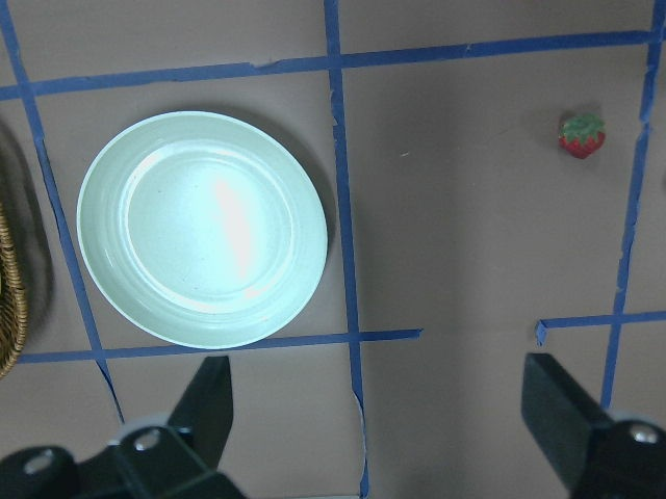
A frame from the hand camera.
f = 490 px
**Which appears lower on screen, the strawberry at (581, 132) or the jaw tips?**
the jaw tips

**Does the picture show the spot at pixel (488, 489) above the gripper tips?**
no

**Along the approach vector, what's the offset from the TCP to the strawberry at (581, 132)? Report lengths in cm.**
22.0 cm

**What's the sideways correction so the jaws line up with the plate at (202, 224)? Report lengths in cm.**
left: 13.1 cm

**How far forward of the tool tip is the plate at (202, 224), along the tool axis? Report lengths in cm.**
24.5 cm

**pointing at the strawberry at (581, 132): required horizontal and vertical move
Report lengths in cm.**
right: 15.9 cm, then up: 8.1 cm

